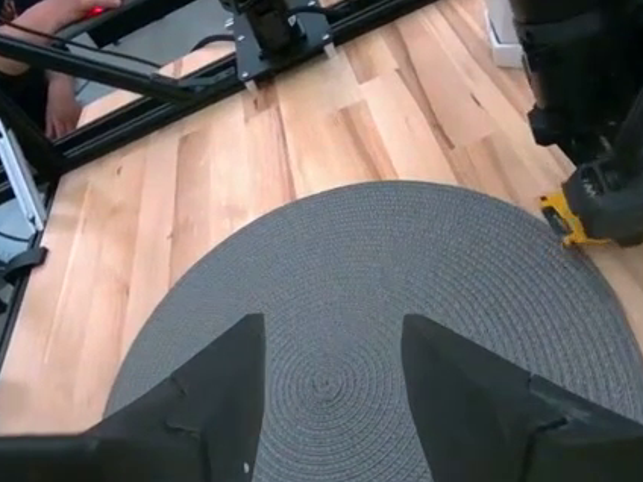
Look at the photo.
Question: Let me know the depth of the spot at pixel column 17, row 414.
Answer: Its depth is about 16.5 inches.

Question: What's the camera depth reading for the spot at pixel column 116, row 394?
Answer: I'd estimate 15.4 inches.

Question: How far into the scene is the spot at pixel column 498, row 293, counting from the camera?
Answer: 13.0 inches or so.

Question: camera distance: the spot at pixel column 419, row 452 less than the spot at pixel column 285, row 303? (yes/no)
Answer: yes

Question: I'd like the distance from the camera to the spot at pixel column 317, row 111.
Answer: I'd say 21.5 inches.

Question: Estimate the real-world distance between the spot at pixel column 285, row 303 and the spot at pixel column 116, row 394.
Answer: Straight line: 6.3 inches.

